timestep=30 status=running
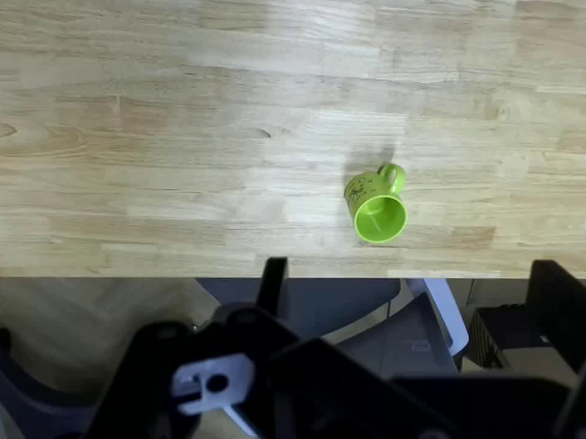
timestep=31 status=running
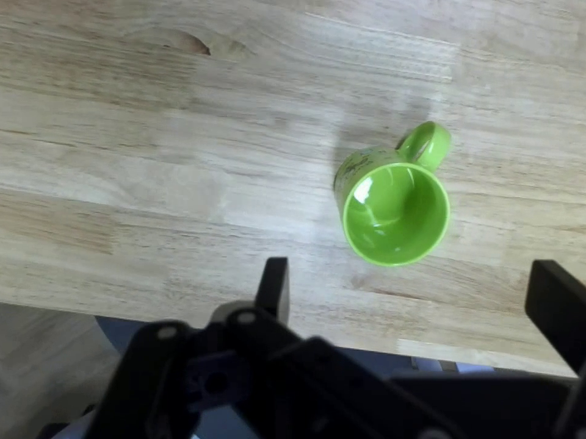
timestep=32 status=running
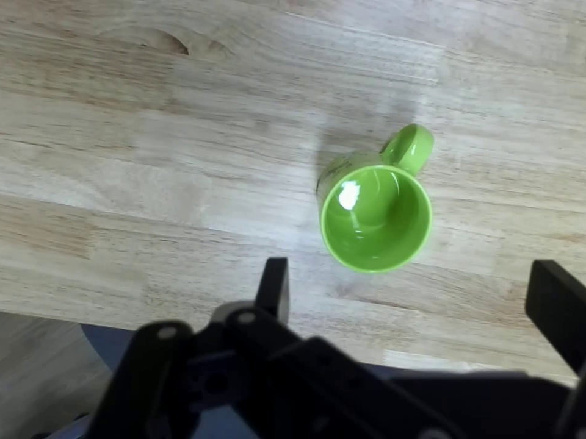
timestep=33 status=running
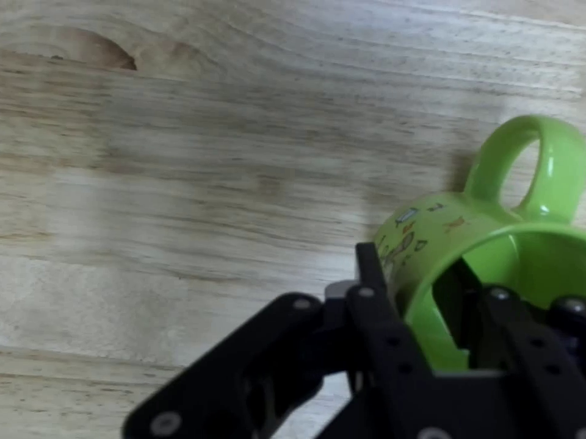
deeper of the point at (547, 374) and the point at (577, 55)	The point at (577, 55)
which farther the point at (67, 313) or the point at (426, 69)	The point at (67, 313)
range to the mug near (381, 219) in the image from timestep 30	75.8 cm
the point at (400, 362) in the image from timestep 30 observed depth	112.8 cm
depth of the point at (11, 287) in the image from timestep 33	24.9 cm
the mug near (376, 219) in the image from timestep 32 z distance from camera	42.2 cm
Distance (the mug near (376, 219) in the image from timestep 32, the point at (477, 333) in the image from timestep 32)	17.6 cm
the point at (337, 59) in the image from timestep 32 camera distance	39.2 cm
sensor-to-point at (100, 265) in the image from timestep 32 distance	45.2 cm
